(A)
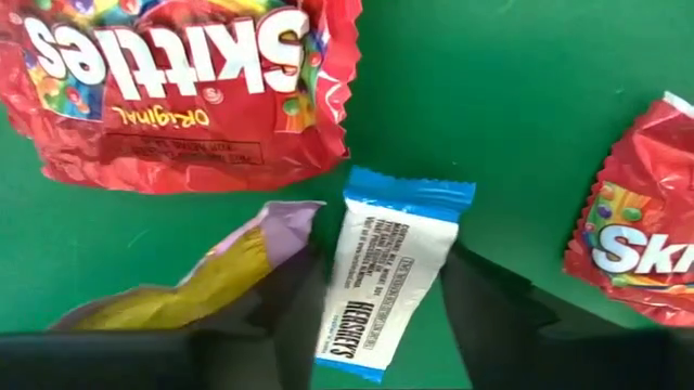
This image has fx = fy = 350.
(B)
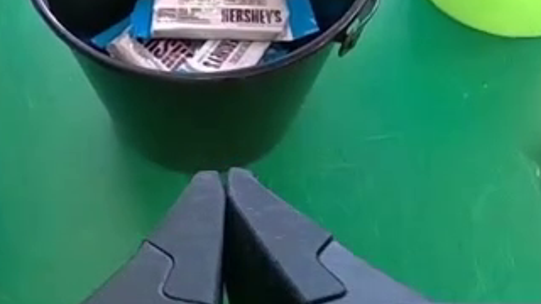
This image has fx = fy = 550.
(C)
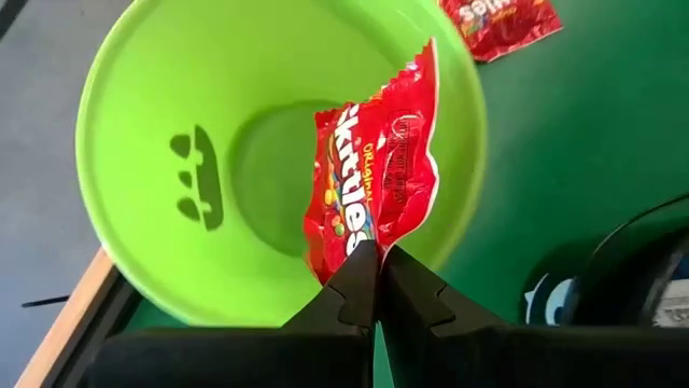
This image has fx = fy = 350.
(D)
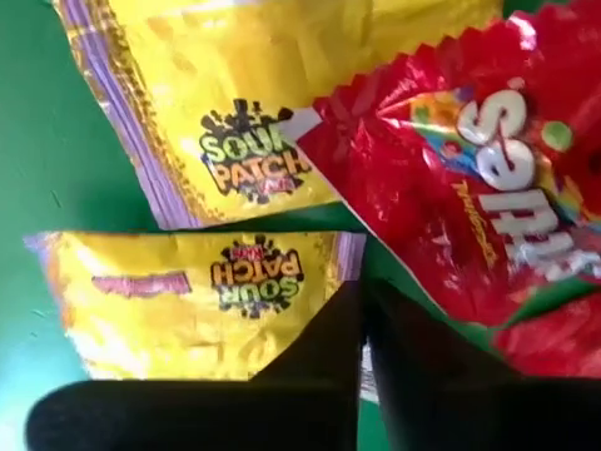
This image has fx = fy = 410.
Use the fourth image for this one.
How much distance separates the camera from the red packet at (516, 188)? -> About 0.073 m
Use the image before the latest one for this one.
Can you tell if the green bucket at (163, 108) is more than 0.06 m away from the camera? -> Yes
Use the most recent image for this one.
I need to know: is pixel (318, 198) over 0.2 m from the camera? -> No
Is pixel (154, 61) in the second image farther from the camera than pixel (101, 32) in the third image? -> No
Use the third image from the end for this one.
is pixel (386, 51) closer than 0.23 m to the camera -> No
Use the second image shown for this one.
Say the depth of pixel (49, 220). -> About 0.277 m
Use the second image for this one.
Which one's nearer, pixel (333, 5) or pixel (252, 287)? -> Pixel (252, 287)
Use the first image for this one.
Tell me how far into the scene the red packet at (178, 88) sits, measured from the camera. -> About 0.071 m
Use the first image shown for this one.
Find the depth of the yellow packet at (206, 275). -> About 0.088 m
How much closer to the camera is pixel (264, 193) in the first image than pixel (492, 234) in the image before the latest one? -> 0.135 m
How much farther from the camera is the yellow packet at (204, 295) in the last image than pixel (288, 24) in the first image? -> 0.043 m
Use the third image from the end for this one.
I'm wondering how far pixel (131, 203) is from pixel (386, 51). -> About 0.179 m
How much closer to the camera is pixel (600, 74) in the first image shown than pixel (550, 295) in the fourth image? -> 0.033 m
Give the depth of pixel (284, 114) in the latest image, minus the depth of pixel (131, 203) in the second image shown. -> -0.202 m
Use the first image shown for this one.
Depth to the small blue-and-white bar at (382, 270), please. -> About 0.097 m
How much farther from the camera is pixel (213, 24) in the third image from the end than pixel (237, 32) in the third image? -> 0.111 m
